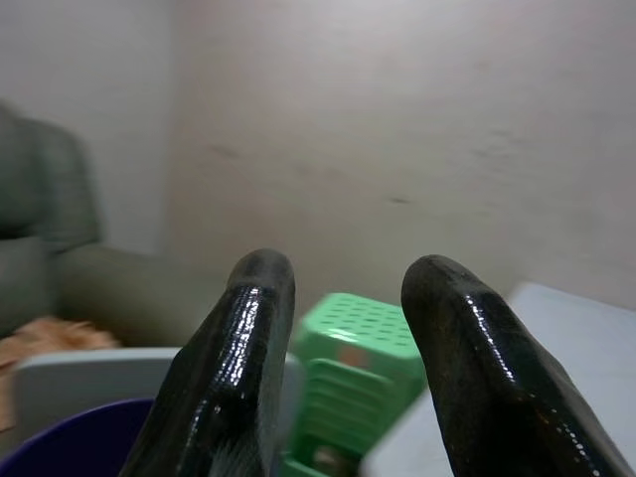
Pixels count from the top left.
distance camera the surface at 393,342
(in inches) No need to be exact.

33

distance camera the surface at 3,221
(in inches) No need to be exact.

36

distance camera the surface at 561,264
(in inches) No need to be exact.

35

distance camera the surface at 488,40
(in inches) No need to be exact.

36

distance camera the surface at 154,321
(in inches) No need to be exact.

34

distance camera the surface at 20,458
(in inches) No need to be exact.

17

